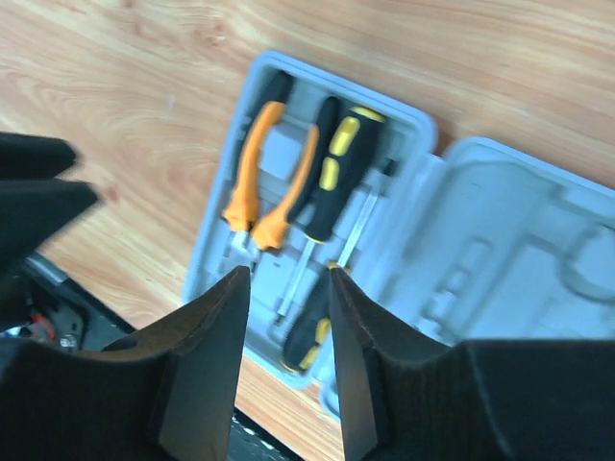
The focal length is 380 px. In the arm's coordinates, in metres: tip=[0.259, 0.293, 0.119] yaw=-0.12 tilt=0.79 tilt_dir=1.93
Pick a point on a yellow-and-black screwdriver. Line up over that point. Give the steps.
Yellow-and-black screwdriver: at (351, 154)
Where the gripper would land: (353, 236)
Gap right in the image ~ -0.001 m
Gap up in the image ~ 0.048 m
Image right, in the arm's axes = (cos(yaw), sin(yaw)) = (cos(-0.12), sin(-0.12)) = (0.993, -0.120)
Image up, in the arm's axes = (-sin(yaw), cos(yaw)) = (0.120, 0.993)
Move = gap right * image right + gap up * image up = -0.001 * (0.993, -0.120) + 0.048 * (0.120, 0.993) = (0.005, 0.048) m
Target = tip + move = (0.259, 0.293) + (0.005, 0.048) = (0.264, 0.341) m
Length of the move = sqrt(0.005**2 + 0.048**2) = 0.048 m
Lined up before moving (within 0.02 m)? 0.048 >= 0.02, so no
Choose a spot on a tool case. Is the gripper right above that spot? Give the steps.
Tool case: at (485, 242)
Where the gripper would land: (353, 236)
Gap right in the image ~ 0.072 m
Gap up in the image ~ 0.001 m
Image right, in the arm's axes = (cos(yaw), sin(yaw)) = (cos(-0.12), sin(-0.12)) = (0.993, -0.120)
Image up, in the arm's axes = (-sin(yaw), cos(yaw)) = (0.120, 0.993)
Move = gap right * image right + gap up * image up = 0.072 * (0.993, -0.120) + 0.001 * (0.120, 0.993) = (0.072, -0.008) m
Target = tip + move = (0.259, 0.293) + (0.072, -0.008) = (0.331, 0.285) m
Length of the move = sqrt(0.072**2 + (-0.008)**2) = 0.072 m
Lined up (within 0.02 m)? 0.072 >= 0.02, so no
